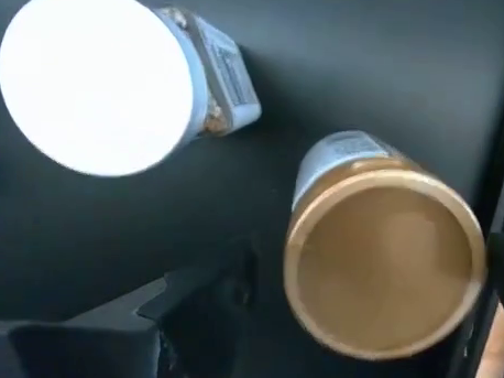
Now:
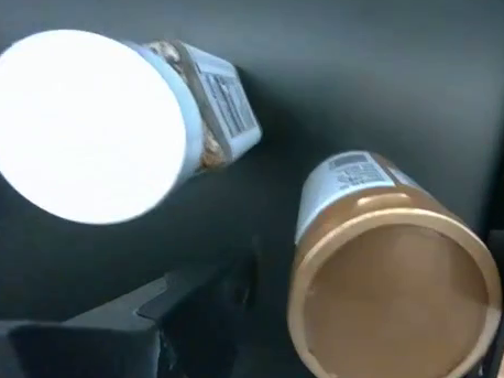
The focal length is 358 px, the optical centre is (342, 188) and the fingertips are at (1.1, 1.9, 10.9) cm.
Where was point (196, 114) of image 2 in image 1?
[204, 75]
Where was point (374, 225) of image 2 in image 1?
[366, 186]
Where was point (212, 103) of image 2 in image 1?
[217, 71]
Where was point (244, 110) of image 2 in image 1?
[246, 86]
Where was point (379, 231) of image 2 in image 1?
[370, 193]
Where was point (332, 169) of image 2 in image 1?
[329, 144]
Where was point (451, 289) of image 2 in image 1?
[436, 256]
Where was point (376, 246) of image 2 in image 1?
[368, 207]
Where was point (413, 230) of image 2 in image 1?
[403, 193]
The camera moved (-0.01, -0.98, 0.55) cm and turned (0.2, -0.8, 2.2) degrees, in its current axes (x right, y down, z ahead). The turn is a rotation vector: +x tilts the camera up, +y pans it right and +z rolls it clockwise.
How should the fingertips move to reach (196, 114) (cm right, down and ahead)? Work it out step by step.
Same point in image 1: (204, 75)
Lens distortion: small
With the camera's turn undone = (204, 75) rotated by (-0.2, 0.8, -2.2) degrees = (206, 82)
Parallax in y = 82 - 114 = -32 px
Pixels from centre = 82 - 188 = -106 px
Depth = (focal length · move down - pixels from centre · move ahead) / parallax = (358 · (-0.98) - (-106) · 0.55) / (-32) = (-350.84 - (-58.3)) / (-32) = -292.54 / (-32) = 9.1 cm
Right of the camera = (x - centre x) · depth / focal length = (196 - 342) · 9.1 / 358 = -3.7 cm
Down from the camera = (y - centre y) · depth / focal length = (114 - 188) · 9.1 / 358 = -1.9 cm
Offset = (right, down, depth) - fingertips = (-3.7, -1.9, 9.1) - (1.1, 1.9, 10.9) = (-4.8, -3.8, -1.8) cm
If I closed now, would that point be between the fingertips? no
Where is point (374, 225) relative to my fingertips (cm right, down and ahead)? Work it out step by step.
Same point in image 1: (366, 186)
Lens distortion: small
With the camera's turn undone = (366, 186) rotated by (-0.2, 0.8, -2.2) degrees = (371, 186)
Parallax in y = 186 - 225 = -39 px
Pixels from centre = 186 - 188 = -2 px
Depth = (focal length · move down - pixels from centre · move ahead) / parallax = (358 · (-0.98) - (-2) · 0.55) / (-39) = (-350.84 - (-1.1)) / (-39) = -349.74 / (-39) = 9.0 cm
Right of the camera = (x - centre x) · depth / focal length = (374 - 342) · 9.0 / 358 = 0.8 cm
Down from the camera = (y - centre y) · depth / focal length = (225 - 188) · 9.0 / 358 = 0.9 cm
Offset = (right, down, depth) - fingertips = (0.8, 0.9, 9.0) - (1.1, 1.9, 10.9) = (-0.3, -1.0, -1.9) cm
If I closed now, would that point be between the fingertips? maybe
